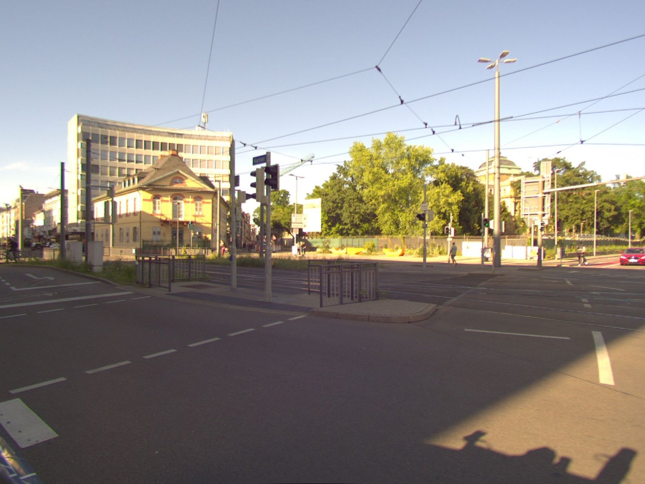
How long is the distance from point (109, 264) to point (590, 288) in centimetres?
1913

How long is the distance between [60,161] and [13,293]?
17.9 m

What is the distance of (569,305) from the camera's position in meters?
9.43

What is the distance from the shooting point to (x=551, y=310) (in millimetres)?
8785

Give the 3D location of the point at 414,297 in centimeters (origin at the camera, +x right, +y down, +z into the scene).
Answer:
(240, 141, 1064)

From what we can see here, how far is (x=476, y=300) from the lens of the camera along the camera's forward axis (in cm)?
1021

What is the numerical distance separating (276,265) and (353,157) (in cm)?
5196

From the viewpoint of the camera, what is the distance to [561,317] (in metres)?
7.94

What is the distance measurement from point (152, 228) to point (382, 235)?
4021 centimetres

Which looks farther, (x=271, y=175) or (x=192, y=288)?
(x=192, y=288)

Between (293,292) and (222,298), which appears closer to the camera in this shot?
(222,298)

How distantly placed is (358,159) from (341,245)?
57.6 feet

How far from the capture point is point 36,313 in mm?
7762

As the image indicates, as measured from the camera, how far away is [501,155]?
93.1ft

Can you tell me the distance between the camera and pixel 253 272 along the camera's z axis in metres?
18.2

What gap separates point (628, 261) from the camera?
32310 millimetres

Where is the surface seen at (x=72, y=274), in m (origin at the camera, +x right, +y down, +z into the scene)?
(-10.31, 1.31, 16.38)

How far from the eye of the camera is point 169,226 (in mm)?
56173

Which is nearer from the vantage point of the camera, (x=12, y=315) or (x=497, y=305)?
(x=12, y=315)

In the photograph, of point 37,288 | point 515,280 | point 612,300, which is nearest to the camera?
point 612,300

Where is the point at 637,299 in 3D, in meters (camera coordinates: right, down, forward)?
(8.30, 1.48, 10.79)

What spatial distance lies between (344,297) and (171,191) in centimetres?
5181

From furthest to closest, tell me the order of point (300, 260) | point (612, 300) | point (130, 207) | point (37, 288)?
point (130, 207), point (300, 260), point (37, 288), point (612, 300)
